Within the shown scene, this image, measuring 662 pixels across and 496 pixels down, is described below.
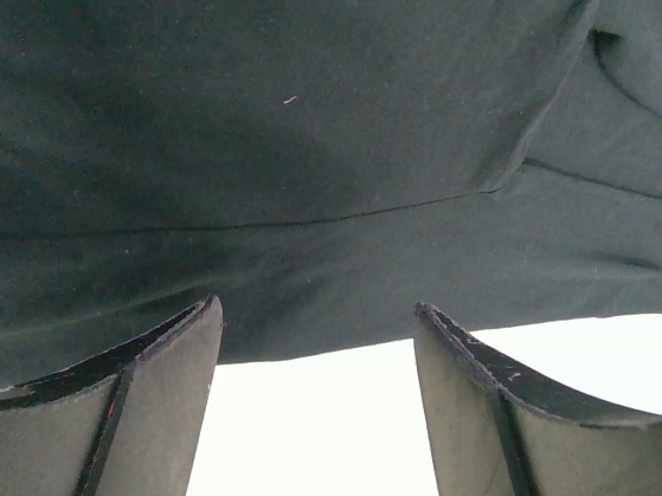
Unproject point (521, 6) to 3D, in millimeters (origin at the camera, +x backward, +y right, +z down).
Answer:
(-189, 78, -99)

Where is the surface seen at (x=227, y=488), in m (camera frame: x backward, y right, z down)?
(-0.278, -0.063, 0.146)

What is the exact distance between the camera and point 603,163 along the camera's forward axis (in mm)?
282

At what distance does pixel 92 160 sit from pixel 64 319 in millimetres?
56

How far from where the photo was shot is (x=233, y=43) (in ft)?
0.492

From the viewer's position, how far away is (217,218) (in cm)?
17.8

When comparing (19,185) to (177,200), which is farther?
(177,200)

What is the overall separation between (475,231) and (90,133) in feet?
0.632

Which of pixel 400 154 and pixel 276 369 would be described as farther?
pixel 276 369

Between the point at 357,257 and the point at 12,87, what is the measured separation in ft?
0.486

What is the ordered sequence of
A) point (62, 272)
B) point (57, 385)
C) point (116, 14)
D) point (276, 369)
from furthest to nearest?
point (276, 369) > point (62, 272) > point (116, 14) > point (57, 385)

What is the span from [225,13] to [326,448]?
10.38 inches

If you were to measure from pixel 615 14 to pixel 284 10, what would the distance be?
0.546 ft

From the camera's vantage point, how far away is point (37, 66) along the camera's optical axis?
13.0cm

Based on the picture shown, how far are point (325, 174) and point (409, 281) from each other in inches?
3.55

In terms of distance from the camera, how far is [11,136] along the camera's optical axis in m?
0.134

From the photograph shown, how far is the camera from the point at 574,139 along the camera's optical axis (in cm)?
25.2

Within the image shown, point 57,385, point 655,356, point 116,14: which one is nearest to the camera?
point 57,385

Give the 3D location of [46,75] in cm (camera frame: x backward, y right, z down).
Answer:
(-13.2, -8.1, -4.9)

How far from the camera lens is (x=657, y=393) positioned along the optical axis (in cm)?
63.9

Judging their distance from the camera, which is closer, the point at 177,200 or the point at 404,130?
the point at 177,200

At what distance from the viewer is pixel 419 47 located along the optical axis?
17.9 cm

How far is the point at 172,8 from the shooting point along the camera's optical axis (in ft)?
0.449
